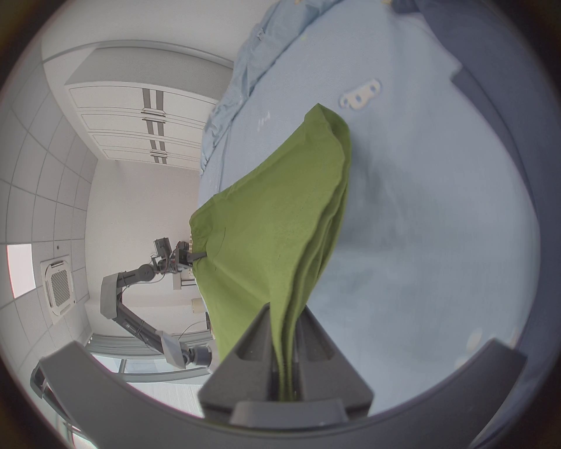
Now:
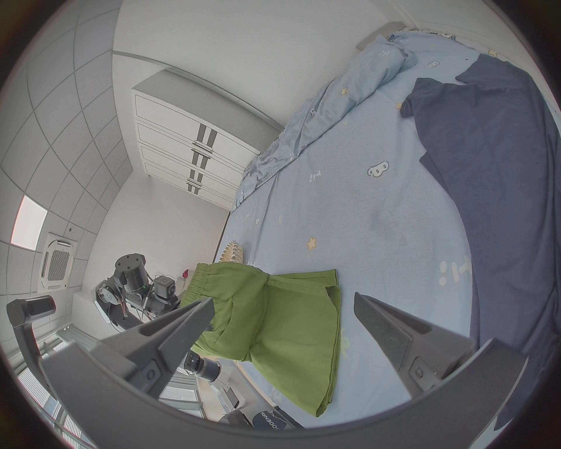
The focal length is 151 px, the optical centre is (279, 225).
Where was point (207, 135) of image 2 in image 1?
[154, 98]
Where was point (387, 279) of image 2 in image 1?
[364, 330]
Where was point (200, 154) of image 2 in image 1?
[153, 121]
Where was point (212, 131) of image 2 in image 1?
[157, 92]
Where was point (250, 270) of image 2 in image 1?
moved
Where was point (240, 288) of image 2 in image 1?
moved
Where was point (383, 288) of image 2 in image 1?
[355, 339]
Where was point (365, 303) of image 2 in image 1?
on the gripper
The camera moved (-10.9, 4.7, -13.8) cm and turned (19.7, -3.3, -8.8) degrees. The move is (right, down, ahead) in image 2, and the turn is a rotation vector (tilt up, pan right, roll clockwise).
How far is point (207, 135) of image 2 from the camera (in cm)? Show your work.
Same point in image 1: (154, 98)
Lens distortion: too large to triangulate
Depth ≈ 128.0 cm
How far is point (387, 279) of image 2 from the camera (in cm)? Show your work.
Same point in image 1: (364, 330)
Lens distortion: too large to triangulate
Depth ≈ 20.0 cm
